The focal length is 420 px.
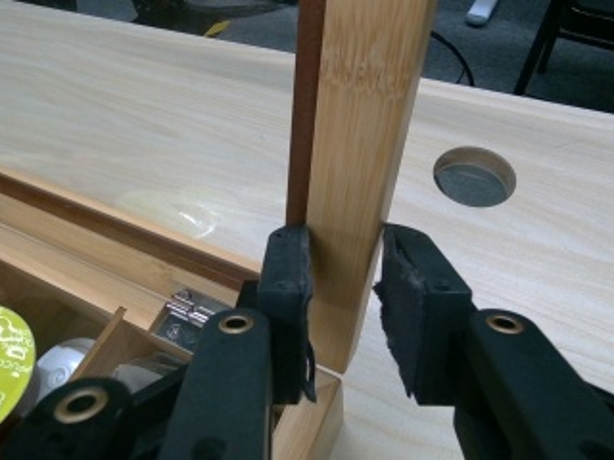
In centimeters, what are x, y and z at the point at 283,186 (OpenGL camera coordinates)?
(-1.5, 2.8, -26.9)

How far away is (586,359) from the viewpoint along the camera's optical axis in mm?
196

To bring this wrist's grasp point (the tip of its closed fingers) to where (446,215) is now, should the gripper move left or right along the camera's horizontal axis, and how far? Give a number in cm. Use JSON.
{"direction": "right", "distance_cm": 7.3}

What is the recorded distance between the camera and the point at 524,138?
27.6 centimetres

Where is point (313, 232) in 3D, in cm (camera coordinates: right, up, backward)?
(0.1, -0.1, -8.8)

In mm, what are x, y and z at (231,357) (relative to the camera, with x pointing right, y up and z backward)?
(-11, -19, -61)

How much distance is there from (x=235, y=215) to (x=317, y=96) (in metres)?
0.196

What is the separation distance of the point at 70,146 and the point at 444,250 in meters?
0.272

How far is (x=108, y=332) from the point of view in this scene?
0.143 metres

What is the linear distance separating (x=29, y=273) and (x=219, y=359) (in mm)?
136

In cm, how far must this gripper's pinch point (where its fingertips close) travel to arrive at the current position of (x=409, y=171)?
17.1

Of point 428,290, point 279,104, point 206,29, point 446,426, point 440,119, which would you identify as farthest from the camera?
point 206,29

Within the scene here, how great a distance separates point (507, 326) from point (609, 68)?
1.537 meters

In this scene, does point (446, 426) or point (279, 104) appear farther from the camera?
point (279, 104)

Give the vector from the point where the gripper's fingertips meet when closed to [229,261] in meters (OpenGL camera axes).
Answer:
(-0.034, -0.004, -0.024)

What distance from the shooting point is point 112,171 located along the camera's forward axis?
0.945 ft

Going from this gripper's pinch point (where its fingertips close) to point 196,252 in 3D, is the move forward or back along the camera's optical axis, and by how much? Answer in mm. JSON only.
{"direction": "forward", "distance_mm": 27}

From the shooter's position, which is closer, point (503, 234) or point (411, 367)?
point (411, 367)

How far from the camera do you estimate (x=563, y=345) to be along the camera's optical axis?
0.200 m

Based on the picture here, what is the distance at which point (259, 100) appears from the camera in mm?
318

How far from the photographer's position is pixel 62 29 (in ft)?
1.313

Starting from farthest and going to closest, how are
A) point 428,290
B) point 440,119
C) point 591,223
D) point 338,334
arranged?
point 440,119 > point 591,223 > point 338,334 > point 428,290

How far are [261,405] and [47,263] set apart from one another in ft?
0.472

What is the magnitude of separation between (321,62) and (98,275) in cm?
12.8

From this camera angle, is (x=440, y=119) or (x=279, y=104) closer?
(x=440, y=119)

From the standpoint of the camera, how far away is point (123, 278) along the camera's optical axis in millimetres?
154

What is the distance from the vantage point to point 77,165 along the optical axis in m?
0.294
